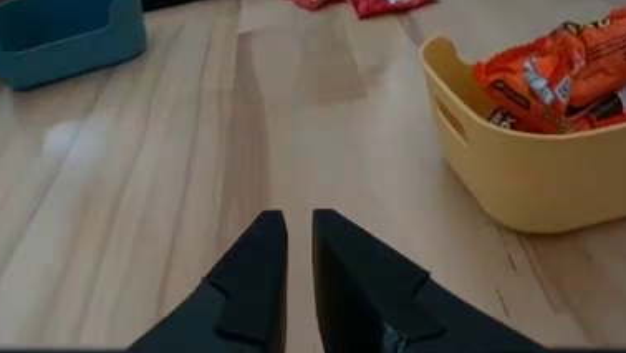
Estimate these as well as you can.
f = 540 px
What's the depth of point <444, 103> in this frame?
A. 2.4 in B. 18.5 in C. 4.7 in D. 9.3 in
D

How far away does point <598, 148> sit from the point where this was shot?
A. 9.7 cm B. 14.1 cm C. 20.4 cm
C

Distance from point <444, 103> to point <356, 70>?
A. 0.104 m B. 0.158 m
B

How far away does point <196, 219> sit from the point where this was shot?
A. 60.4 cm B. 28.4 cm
B

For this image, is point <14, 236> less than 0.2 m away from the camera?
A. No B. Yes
A

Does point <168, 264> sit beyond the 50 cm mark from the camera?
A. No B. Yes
A

